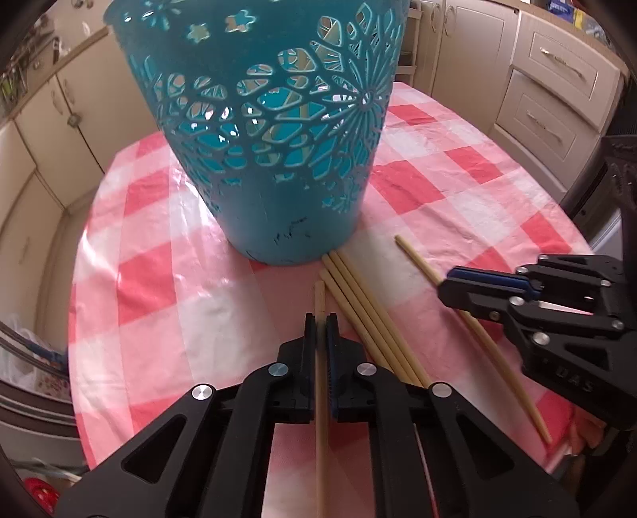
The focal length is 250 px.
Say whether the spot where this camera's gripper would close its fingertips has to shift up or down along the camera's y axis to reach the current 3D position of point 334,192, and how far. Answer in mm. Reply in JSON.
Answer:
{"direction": "up", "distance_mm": 65}

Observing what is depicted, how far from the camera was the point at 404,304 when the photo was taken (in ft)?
0.445

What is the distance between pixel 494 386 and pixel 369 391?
3.85 inches

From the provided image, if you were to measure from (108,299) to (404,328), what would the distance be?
0.210 meters

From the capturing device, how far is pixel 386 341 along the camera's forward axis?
123 millimetres

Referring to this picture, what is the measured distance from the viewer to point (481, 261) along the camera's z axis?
148 millimetres

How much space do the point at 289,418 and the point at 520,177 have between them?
318 millimetres

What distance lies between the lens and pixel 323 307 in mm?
136

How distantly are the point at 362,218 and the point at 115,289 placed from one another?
0.647ft

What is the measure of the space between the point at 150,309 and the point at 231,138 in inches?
5.06

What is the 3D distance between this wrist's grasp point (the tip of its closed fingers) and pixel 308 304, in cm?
1.3

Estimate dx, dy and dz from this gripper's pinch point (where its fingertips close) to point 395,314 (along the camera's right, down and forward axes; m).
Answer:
(0.045, -0.003, 0.002)

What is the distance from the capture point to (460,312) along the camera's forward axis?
0.129 meters

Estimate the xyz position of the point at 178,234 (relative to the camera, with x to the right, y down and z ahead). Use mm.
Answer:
(-108, -19, 168)

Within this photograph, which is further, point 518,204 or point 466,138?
point 466,138

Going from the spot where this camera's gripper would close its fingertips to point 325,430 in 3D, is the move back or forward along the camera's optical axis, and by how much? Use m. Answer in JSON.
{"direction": "back", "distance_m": 0.031}

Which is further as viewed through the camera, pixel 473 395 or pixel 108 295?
pixel 108 295

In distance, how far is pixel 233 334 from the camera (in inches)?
5.06

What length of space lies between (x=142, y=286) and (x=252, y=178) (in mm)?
126

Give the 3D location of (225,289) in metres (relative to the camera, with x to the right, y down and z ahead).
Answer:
(-0.057, 0.019, 0.144)

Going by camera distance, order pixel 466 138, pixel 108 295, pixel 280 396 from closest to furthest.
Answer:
pixel 280 396
pixel 108 295
pixel 466 138

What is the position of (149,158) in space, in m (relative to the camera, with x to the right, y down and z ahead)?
(-0.206, -0.124, 0.231)

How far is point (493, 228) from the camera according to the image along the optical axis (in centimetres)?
16.3

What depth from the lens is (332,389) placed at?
2.86 inches

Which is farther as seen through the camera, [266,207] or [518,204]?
[518,204]

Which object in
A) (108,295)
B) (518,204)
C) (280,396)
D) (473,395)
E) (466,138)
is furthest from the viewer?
(466,138)

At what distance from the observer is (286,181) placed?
91 millimetres
